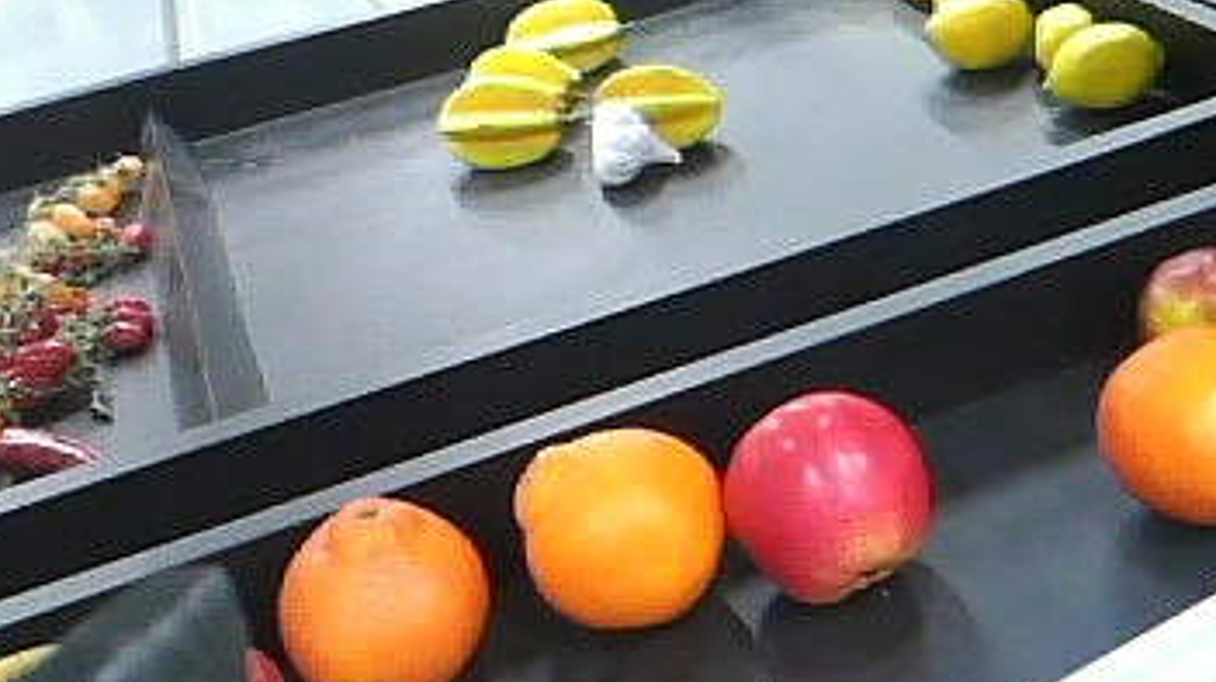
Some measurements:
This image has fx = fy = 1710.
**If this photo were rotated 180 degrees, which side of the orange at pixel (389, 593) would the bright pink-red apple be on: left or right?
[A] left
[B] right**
A

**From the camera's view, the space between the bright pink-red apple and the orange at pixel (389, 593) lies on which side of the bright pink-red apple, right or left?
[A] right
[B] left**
B

